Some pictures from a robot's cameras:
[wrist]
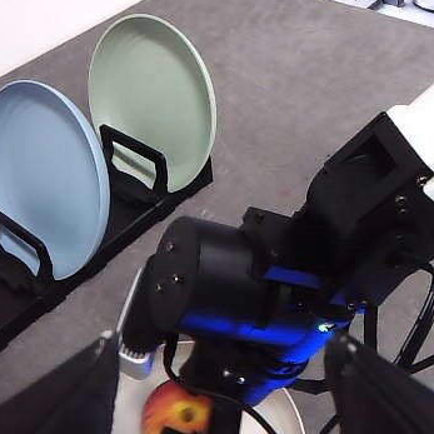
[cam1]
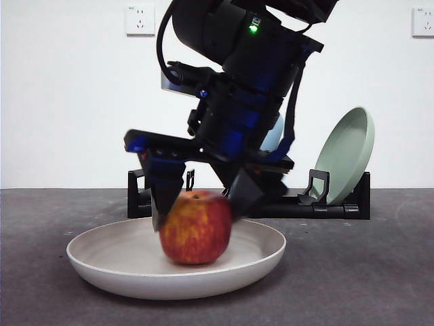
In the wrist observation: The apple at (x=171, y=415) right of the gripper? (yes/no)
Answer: No
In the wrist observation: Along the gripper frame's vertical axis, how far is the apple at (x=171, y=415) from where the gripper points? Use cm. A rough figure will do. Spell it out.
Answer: Twenty-three centimetres down
